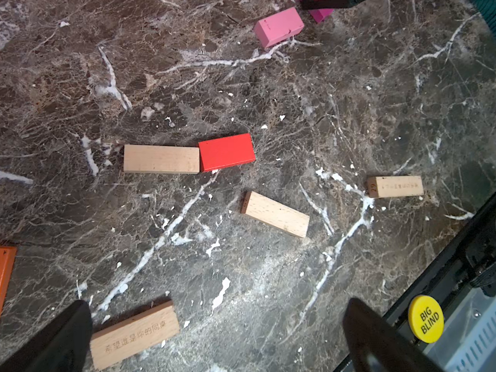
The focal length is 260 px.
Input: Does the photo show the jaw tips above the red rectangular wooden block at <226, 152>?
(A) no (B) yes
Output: (A)
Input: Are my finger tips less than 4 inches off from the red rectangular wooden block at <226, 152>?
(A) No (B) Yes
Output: (A)
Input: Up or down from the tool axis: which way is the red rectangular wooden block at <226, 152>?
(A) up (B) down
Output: (B)
